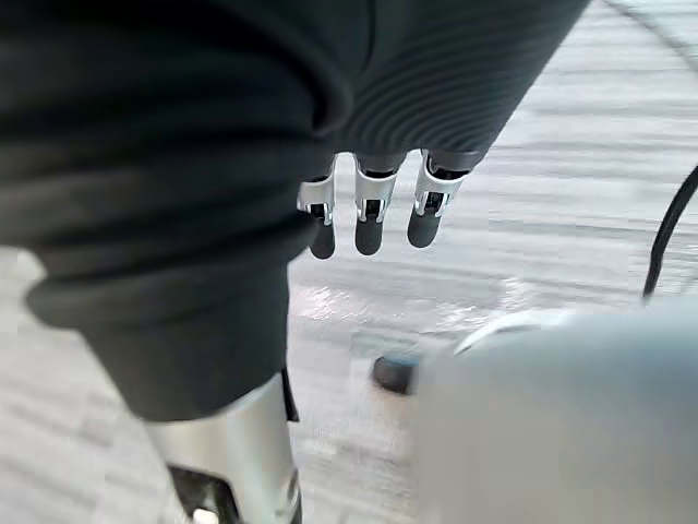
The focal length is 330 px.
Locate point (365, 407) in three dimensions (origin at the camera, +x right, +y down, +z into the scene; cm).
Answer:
(4.3, 22.3, 55.9)

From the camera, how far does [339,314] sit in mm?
612

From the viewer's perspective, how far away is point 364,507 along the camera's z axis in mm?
523

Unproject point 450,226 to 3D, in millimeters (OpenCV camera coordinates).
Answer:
(201, -89, 597)

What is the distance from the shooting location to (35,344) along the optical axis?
31.99 inches

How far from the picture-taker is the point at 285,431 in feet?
0.23

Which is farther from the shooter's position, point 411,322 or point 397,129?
point 411,322

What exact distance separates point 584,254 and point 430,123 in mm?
579

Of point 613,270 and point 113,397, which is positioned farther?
point 113,397

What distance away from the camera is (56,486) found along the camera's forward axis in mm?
699

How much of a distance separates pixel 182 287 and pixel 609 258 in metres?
0.65

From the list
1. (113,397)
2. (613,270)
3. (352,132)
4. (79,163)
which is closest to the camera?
(79,163)

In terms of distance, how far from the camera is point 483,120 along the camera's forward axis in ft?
0.29

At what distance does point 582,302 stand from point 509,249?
133 mm

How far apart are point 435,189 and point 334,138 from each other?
0.280ft

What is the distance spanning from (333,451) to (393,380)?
6.20 inches

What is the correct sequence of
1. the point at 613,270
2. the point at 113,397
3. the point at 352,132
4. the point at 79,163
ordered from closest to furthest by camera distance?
the point at 79,163, the point at 352,132, the point at 613,270, the point at 113,397

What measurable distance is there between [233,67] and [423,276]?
570 millimetres

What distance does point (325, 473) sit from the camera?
1.813 feet

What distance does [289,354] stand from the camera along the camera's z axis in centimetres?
62.1

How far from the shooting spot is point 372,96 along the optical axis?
0.227 ft

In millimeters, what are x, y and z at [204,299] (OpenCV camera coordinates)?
(-21, 4, 51)
